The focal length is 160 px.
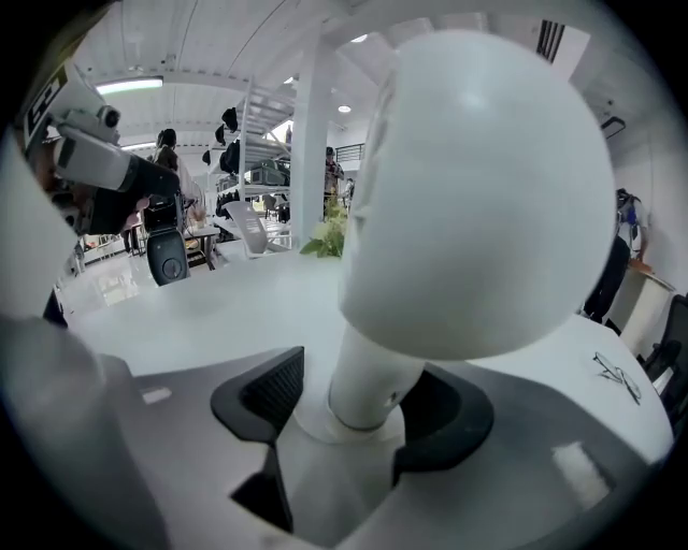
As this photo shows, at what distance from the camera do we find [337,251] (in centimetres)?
34.9

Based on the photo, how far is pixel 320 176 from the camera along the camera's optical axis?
134.1cm

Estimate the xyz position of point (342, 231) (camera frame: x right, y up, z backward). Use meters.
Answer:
(-0.009, 0.084, -0.327)

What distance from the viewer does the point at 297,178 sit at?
126.7 centimetres

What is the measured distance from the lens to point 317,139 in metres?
1.168

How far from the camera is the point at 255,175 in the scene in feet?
3.963

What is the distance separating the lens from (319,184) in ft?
4.465

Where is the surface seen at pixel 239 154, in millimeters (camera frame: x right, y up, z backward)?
(-846, 929, -971)

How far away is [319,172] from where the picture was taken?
4.315ft

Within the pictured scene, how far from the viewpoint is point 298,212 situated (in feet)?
4.502

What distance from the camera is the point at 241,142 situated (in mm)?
928
